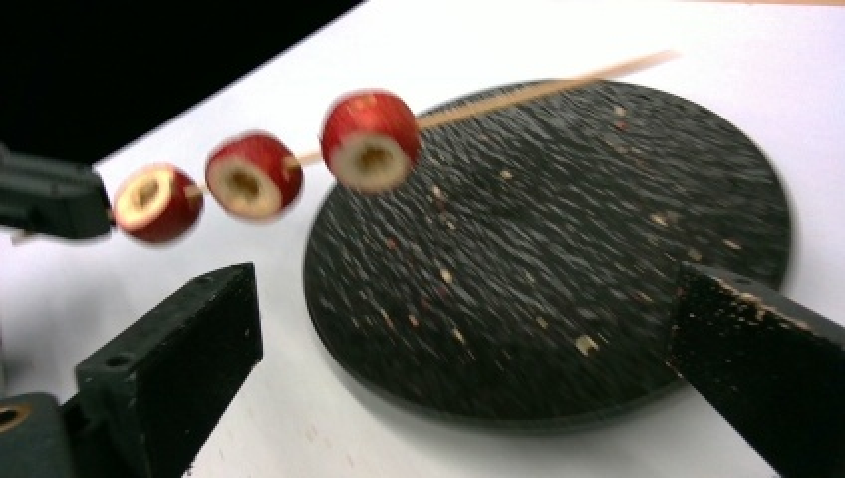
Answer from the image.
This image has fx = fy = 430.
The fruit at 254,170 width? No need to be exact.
It measures about 3 centimetres.

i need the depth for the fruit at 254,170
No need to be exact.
Maybe 14 centimetres.

